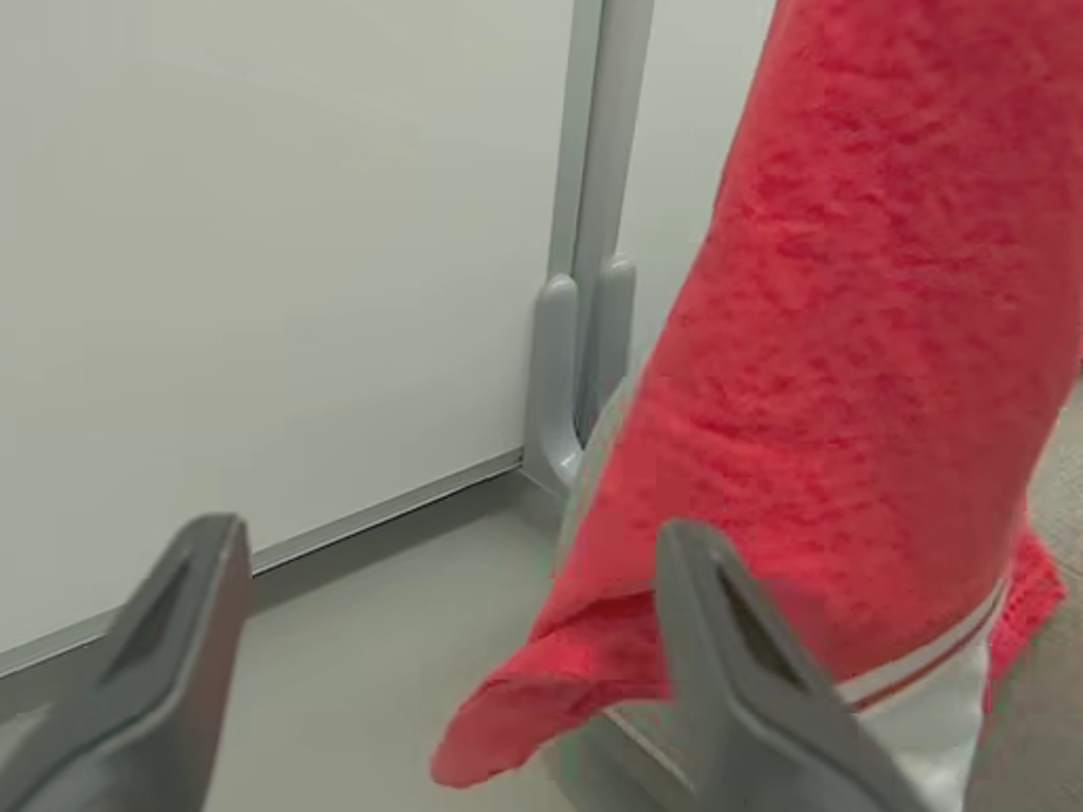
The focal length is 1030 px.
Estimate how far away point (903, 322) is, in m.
0.207
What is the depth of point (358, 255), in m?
0.707
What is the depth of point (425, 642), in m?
0.819
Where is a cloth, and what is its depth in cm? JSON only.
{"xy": [854, 383], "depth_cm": 21.3}
